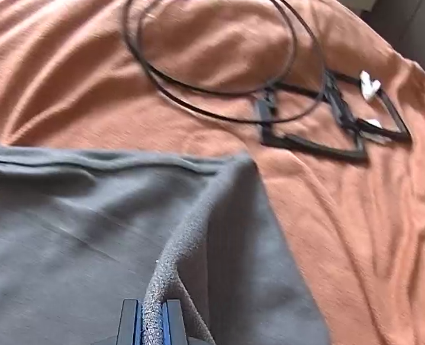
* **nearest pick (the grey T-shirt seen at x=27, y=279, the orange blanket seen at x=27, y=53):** grey T-shirt
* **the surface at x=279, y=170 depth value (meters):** 0.279
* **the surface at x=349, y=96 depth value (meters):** 0.378
